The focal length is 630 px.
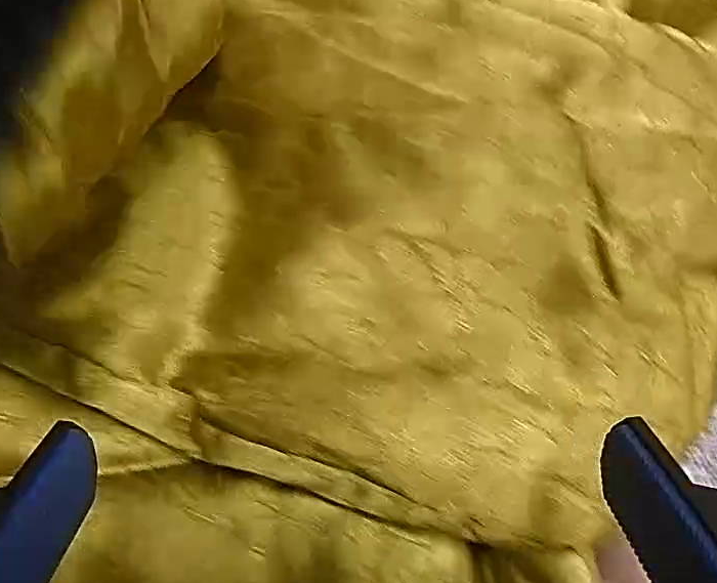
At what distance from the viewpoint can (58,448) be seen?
89 mm

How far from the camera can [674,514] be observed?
8.1 centimetres

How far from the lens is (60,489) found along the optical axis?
8.8cm

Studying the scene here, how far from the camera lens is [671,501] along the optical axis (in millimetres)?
83
